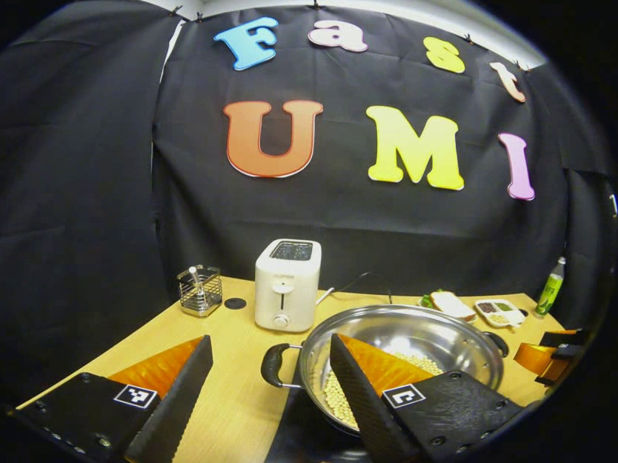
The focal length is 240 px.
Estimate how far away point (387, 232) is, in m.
0.673
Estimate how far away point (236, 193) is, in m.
0.729
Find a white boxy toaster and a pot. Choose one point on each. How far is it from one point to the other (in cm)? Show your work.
White boxy toaster: at (290, 259), depth ≈ 43.5 cm
Pot: at (408, 330), depth ≈ 28.9 cm
Gap across the image ≈ 20.5 cm
Depth gap = 43.5 - 28.9 = 14.6 cm
Distance = √(gap across the image² + depth gap²) = √(20.5² + 14.6²) = 25.2 cm
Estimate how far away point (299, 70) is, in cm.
61.5
